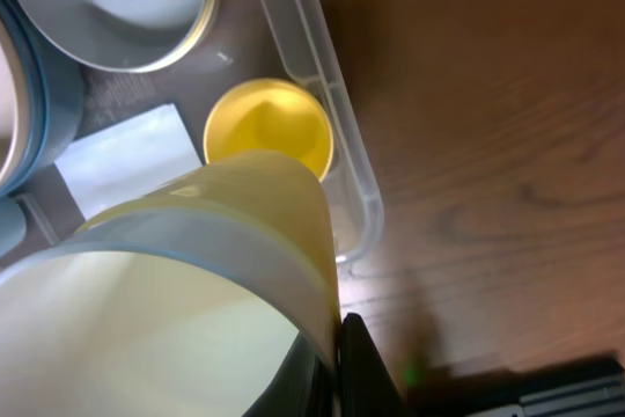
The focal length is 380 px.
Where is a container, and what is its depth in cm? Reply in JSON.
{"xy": [120, 35], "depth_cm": 26.5}
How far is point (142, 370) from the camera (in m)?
0.119
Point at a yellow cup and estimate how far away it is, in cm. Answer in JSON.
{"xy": [267, 116], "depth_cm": 29.2}
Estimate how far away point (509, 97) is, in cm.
29.7
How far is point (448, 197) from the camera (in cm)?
32.5
